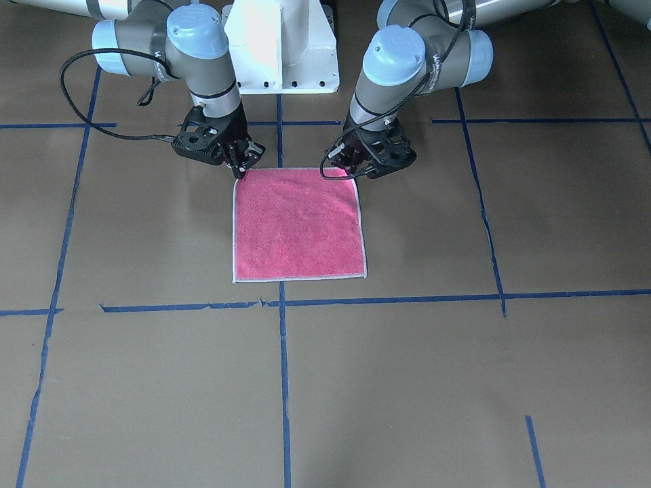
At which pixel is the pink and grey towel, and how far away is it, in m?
(289, 224), 0.896 m
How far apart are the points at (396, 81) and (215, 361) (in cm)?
52.4
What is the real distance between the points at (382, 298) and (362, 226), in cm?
14.8
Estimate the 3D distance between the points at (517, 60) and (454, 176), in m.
0.38
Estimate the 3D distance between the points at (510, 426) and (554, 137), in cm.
62.2
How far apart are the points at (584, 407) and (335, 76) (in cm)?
80.2
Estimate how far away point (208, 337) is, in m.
0.81
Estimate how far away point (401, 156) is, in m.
0.75
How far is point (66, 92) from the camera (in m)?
1.01
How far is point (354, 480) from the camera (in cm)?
72.3
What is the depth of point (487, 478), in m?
0.73
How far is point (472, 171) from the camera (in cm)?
96.9
